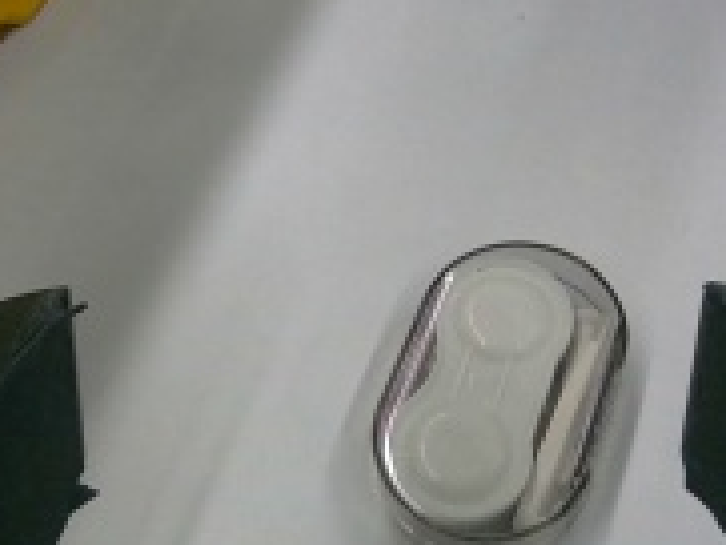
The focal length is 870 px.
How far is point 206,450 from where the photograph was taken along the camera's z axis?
184 millimetres

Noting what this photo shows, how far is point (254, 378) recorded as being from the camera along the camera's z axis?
7.56 inches

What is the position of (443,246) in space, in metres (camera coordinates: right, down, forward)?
(0.019, -0.006, 0.207)

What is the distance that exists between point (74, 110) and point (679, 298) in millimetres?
168

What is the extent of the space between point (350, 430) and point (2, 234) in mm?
109

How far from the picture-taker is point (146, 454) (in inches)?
7.25

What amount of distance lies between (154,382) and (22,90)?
0.364 ft

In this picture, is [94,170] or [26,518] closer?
[26,518]

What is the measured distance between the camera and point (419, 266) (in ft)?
0.669

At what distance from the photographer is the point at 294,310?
201 millimetres

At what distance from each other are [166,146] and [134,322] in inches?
2.17

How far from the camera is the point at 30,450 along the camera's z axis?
0.078 metres

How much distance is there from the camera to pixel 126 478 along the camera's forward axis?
0.596ft

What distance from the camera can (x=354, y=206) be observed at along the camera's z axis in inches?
8.49

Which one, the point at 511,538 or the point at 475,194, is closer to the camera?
the point at 511,538

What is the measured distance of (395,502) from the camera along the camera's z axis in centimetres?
16.0

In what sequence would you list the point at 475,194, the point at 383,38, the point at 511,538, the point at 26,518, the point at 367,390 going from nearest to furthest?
the point at 26,518 → the point at 511,538 → the point at 367,390 → the point at 475,194 → the point at 383,38

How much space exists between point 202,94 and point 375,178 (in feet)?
0.195

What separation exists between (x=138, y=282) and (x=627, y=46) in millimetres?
143

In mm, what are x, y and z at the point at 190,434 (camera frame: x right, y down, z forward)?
(-37, 35, 186)

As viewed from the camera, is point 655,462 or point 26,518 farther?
point 655,462

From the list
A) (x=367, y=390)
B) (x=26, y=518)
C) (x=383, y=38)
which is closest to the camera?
(x=26, y=518)

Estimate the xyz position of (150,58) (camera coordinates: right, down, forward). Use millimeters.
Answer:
(-63, -63, 254)
